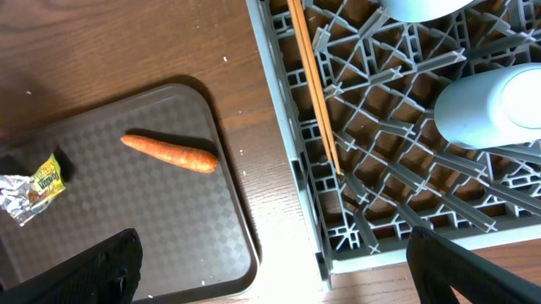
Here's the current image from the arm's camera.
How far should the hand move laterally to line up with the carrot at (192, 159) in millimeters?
98 millimetres left.
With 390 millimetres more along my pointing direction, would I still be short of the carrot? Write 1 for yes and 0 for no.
0
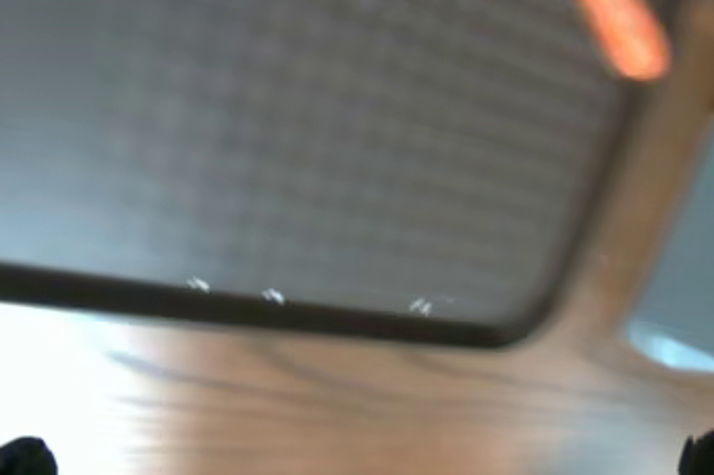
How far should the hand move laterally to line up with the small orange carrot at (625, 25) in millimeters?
136 millimetres right.
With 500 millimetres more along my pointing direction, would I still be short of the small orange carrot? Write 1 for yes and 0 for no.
0
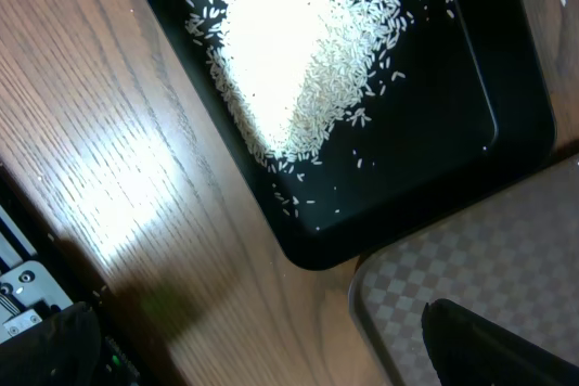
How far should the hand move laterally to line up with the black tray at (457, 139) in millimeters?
143 millimetres right.
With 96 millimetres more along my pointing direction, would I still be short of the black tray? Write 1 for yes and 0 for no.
1
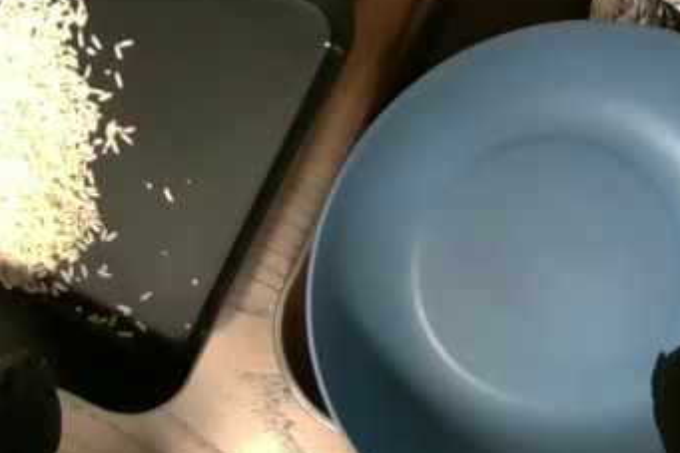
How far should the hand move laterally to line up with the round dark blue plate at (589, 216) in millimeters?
102 millimetres right.
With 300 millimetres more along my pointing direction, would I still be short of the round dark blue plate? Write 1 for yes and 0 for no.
0
